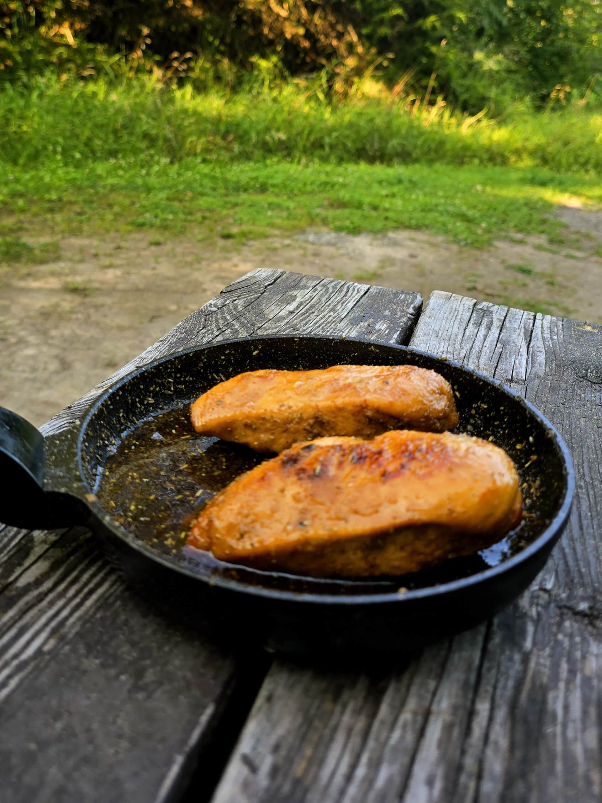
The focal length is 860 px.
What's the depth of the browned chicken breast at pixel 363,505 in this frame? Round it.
~45 centimeters
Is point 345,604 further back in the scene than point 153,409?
no
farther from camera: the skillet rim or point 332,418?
point 332,418
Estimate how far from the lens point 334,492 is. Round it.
~46 centimeters
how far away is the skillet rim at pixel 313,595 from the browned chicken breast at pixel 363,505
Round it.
~7 centimeters
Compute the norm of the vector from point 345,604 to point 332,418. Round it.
~21 centimeters
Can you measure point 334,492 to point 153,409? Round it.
~20 centimeters
